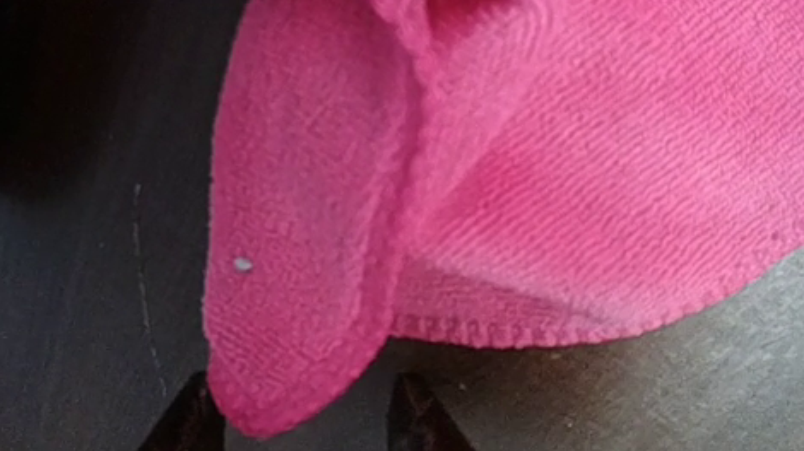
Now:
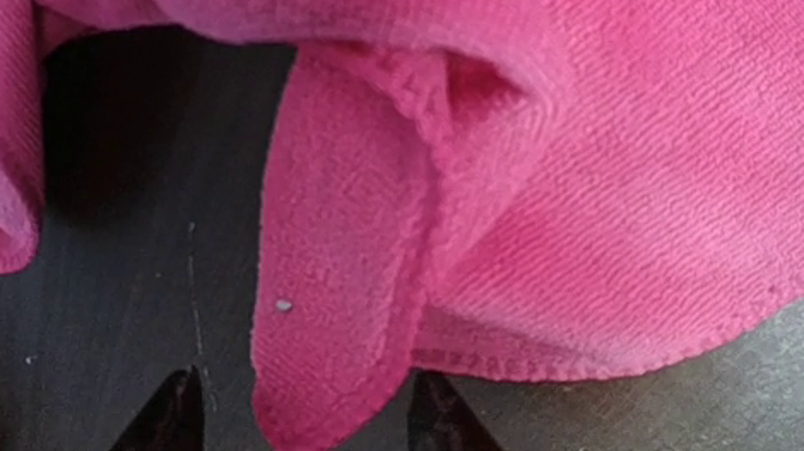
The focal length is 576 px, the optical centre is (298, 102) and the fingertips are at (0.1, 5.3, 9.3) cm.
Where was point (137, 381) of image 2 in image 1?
[83, 366]
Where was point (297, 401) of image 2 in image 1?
[260, 371]
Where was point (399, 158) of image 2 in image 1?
[372, 85]
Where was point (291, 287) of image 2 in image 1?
[251, 245]
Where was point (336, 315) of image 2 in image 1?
[302, 272]
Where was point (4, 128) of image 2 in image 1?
out of view
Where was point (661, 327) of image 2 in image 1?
[662, 277]
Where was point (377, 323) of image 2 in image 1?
[350, 277]
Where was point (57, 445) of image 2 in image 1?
[1, 438]
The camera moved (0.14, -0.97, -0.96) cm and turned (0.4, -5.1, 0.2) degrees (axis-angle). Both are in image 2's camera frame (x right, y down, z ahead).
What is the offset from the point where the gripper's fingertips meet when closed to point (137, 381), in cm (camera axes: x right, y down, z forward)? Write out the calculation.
Same point in image 1: (83, 366)
Lens distortion: too large to triangulate
Depth ≈ 15.3 cm
Right of the camera ≈ -4.8 cm
Down from the camera ≈ 8.3 cm
From the fingertips = (right, down, depth) − fingertips = (-4.8, 8.3, 15.3) − (0.1, 5.3, 9.3) = (-4.9, 3.0, 6.0) cm
Between the fingers? no
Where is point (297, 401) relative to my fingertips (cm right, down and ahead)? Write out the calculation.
Same point in image 1: (260, 371)
Lens distortion: too large to triangulate
Depth ≈ 9.0 cm
Right of the camera ≈ 0.0 cm
Down from the camera ≈ 5.1 cm
From the fingertips = (right, down, depth) − fingertips = (0.0, 5.1, 9.0) − (0.1, 5.3, 9.3) = (-0.1, -0.2, -0.3) cm
Between the fingers? yes
